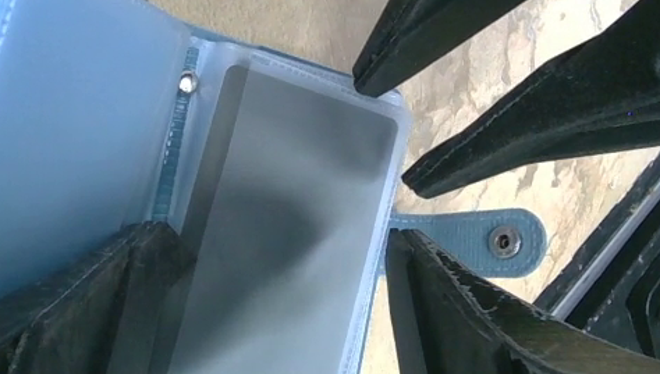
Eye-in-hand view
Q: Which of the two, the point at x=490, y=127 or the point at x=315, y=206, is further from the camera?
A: In this photo, of the point at x=490, y=127 and the point at x=315, y=206, the more distant one is the point at x=315, y=206.
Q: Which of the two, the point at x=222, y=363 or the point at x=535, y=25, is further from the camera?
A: In this photo, of the point at x=222, y=363 and the point at x=535, y=25, the more distant one is the point at x=535, y=25.
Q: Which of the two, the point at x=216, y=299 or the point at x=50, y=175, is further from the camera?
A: In this photo, of the point at x=216, y=299 and the point at x=50, y=175, the more distant one is the point at x=216, y=299.
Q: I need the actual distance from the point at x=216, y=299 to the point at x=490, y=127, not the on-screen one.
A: Straight-line distance, the point at x=216, y=299 to the point at x=490, y=127: 8.1 cm.
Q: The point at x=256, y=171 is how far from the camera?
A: The depth of the point at x=256, y=171 is 15.6 cm.
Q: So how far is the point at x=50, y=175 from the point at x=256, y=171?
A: Between the point at x=50, y=175 and the point at x=256, y=171, the distance is 5.8 cm.
